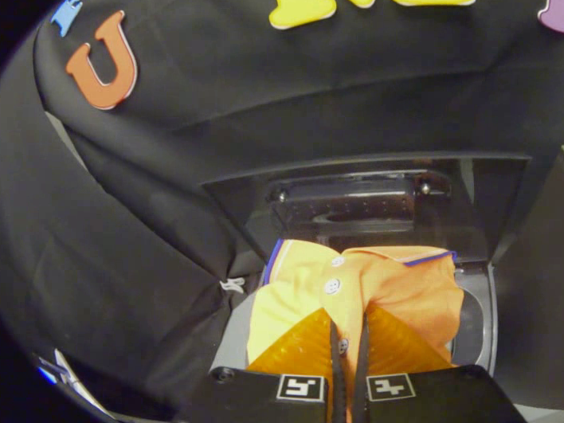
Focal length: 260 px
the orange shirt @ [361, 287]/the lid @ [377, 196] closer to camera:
The orange shirt
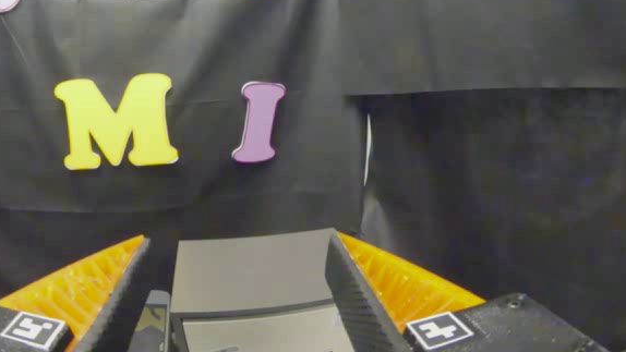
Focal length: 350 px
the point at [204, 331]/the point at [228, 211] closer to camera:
The point at [204, 331]
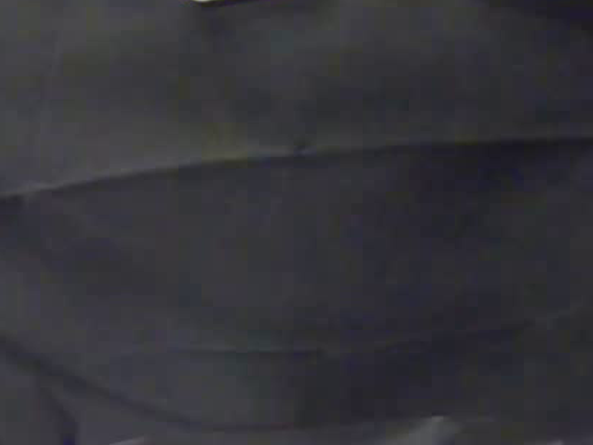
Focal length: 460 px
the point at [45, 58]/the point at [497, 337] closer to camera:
The point at [45, 58]
